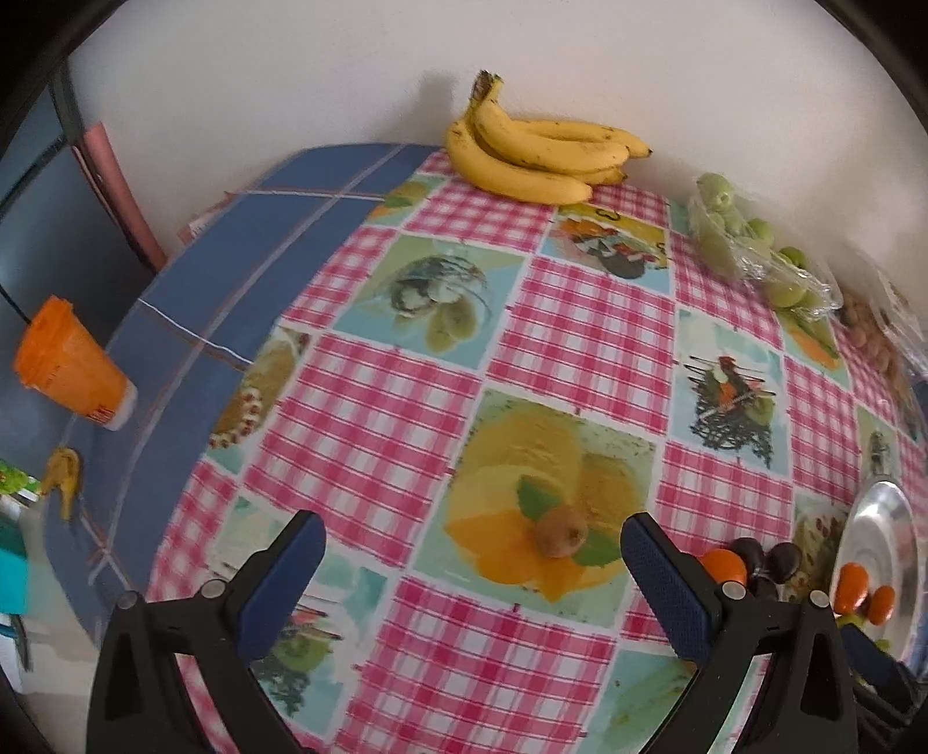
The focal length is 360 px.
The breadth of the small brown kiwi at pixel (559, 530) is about 2.7 cm.
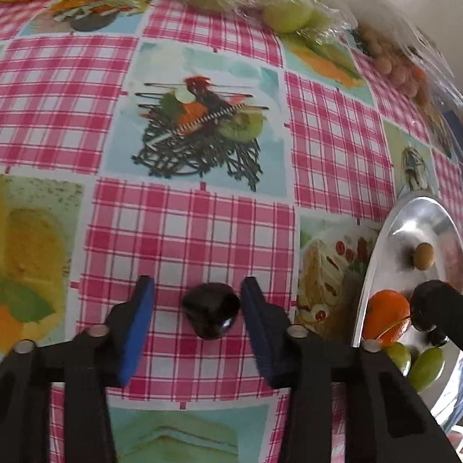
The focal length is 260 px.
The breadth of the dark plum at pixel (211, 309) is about 2.7 cm.
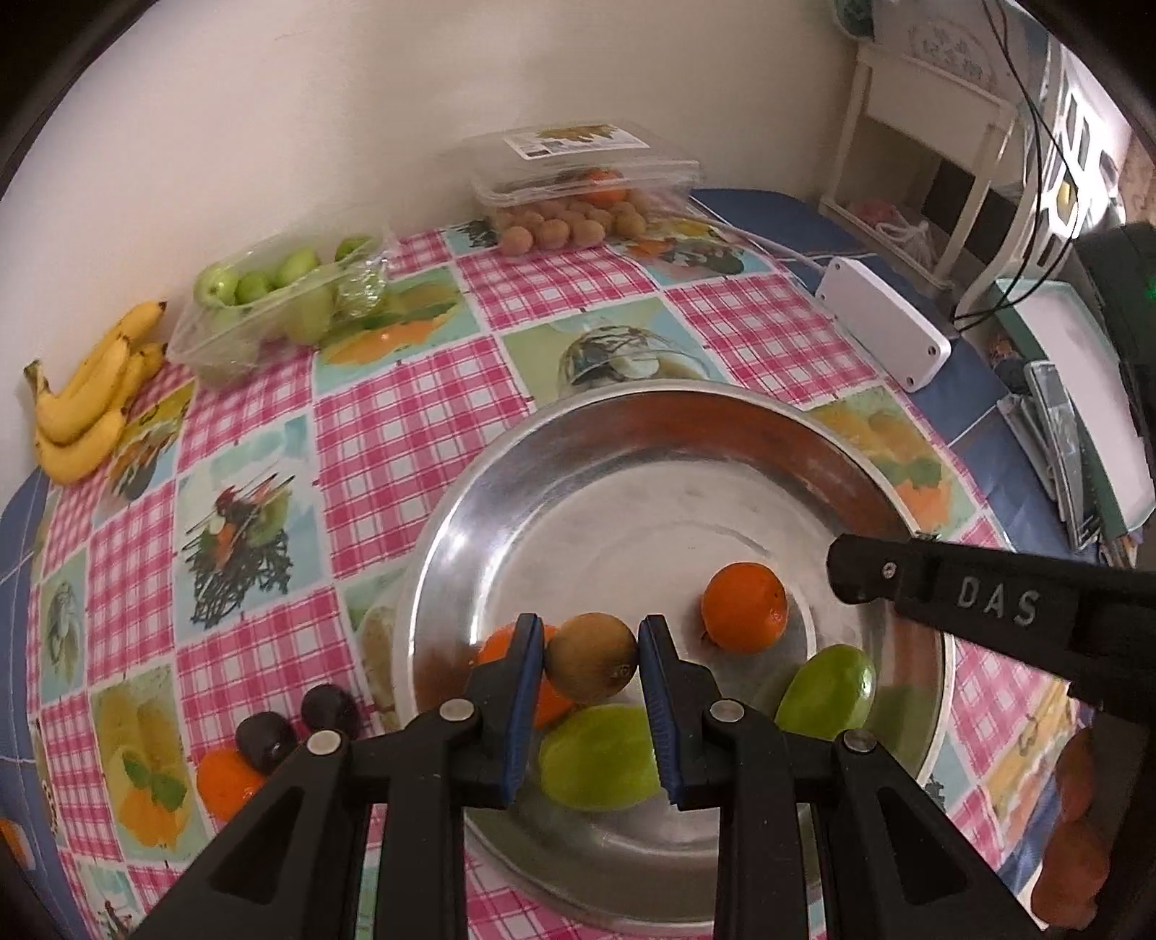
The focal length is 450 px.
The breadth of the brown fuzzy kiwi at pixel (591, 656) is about 2.4 cm.
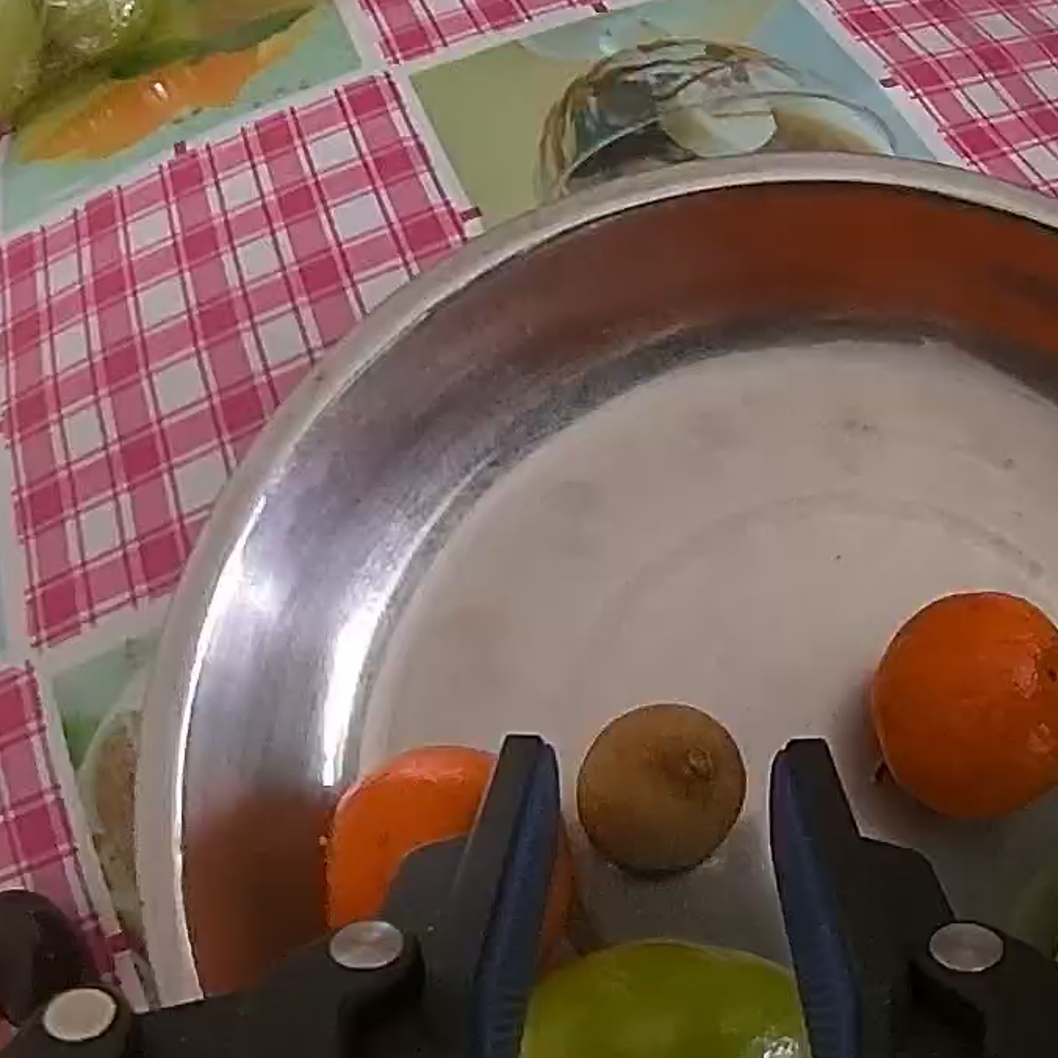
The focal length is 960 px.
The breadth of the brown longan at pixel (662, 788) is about 2.6 cm.
